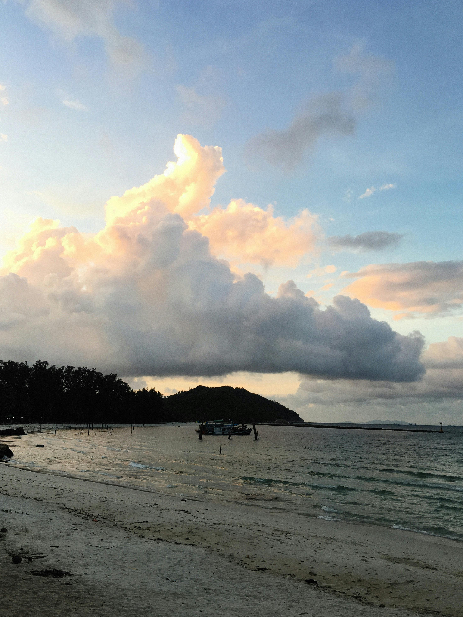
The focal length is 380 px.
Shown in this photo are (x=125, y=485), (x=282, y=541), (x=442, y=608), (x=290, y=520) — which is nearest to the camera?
(x=442, y=608)

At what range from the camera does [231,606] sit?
6971 millimetres

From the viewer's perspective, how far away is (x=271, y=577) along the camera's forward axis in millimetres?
9159

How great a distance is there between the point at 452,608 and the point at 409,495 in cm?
2205

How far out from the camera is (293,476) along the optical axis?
34892mm

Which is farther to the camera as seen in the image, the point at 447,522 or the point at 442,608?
the point at 447,522

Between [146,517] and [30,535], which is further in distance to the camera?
[146,517]

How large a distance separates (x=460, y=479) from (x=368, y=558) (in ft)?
108

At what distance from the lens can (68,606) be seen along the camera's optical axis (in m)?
5.97

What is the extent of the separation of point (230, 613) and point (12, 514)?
9507 mm

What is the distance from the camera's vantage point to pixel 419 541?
54.7 ft

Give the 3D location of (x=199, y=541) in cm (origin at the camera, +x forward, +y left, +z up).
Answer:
(1210, 103, -745)

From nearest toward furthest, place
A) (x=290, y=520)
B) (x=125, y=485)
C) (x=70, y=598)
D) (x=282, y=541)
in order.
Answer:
(x=70, y=598), (x=282, y=541), (x=290, y=520), (x=125, y=485)

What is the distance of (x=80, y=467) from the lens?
34519 millimetres

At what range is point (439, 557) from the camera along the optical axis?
1418 cm

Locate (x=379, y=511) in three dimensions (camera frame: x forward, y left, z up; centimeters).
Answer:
(2271, -884, -1222)

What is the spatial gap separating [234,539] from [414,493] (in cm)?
2228

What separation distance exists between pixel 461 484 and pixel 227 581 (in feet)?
116

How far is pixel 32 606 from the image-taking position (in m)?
5.79

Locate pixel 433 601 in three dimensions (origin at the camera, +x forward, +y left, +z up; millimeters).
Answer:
(9168, -4871, -7114)

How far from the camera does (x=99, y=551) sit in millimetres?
9432

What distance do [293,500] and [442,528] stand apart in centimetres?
846
